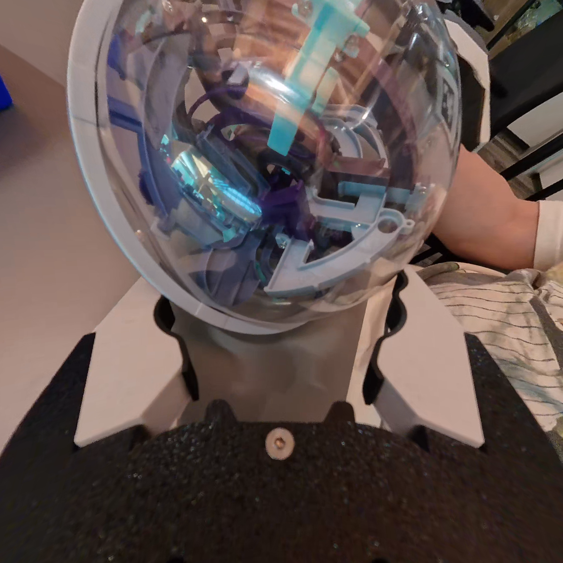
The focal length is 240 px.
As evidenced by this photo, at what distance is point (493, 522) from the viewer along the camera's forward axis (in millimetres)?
43

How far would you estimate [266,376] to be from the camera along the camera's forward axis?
166mm

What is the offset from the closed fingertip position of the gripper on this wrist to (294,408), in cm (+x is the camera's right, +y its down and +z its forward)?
(0.9, 10.3, 1.3)

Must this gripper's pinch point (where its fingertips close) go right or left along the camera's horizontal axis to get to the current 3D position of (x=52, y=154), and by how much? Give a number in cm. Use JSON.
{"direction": "left", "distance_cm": 16.0}

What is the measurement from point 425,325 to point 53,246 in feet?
0.678

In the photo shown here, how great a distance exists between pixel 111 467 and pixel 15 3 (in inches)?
14.13

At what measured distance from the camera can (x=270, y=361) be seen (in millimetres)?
171

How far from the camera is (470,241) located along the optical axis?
1.033 feet

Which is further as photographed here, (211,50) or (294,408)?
(294,408)

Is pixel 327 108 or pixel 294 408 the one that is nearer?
pixel 327 108

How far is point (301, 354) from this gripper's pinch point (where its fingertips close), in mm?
78

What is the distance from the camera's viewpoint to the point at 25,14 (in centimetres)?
19.6

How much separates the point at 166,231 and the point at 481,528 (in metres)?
0.104

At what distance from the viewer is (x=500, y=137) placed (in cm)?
288.4

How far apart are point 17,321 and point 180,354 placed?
0.124 meters

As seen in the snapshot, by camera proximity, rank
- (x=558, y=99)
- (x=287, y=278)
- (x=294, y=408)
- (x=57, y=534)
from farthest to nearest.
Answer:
(x=558, y=99) > (x=294, y=408) > (x=287, y=278) > (x=57, y=534)

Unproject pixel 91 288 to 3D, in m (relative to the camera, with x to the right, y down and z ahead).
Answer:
(-0.118, 0.004, 0.146)

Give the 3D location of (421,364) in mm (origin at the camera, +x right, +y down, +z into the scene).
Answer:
(42, 25, 72)

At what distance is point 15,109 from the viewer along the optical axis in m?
0.167

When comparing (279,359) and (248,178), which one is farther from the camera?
(279,359)

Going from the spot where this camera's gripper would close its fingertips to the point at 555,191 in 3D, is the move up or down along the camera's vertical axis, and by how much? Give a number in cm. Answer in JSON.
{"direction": "up", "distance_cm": 21.9}

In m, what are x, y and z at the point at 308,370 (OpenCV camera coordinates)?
(0.020, 0.068, 0.179)

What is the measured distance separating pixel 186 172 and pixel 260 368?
0.133 m

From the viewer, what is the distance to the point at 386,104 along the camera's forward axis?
72mm

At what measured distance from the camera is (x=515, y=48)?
0.806 meters

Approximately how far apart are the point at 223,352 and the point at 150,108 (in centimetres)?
13.5

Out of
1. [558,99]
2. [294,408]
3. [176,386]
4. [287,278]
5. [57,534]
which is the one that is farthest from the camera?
[558,99]
